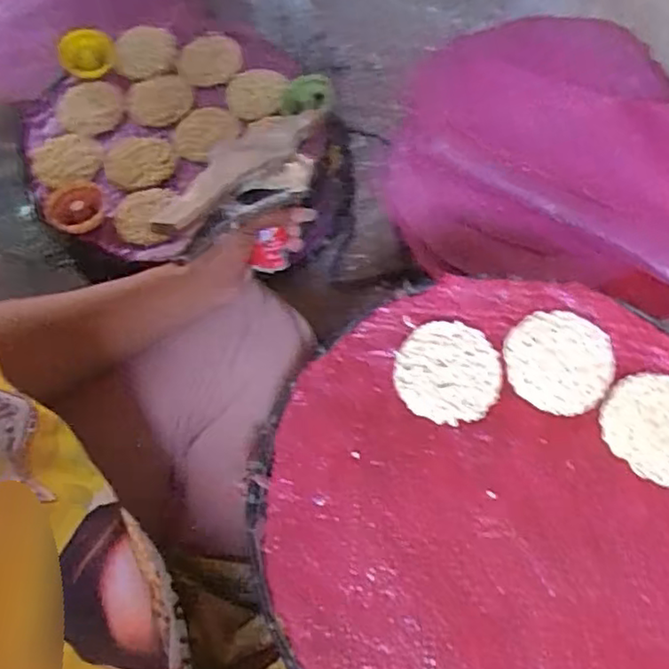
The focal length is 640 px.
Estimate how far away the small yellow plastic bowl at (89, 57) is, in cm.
77.7
